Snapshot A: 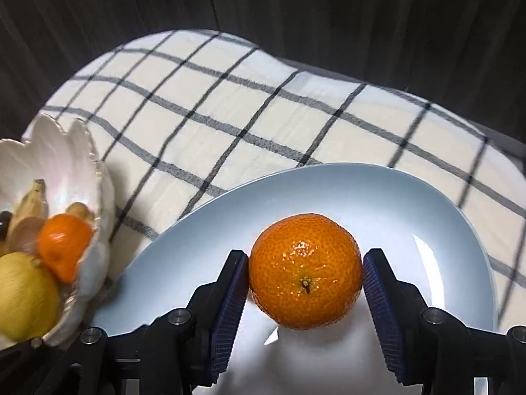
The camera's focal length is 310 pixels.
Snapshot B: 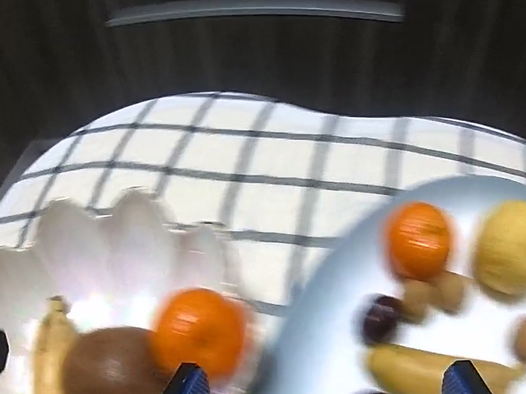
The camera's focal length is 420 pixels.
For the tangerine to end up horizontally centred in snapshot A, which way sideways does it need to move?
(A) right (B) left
(A)
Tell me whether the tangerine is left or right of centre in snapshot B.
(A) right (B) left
(A)
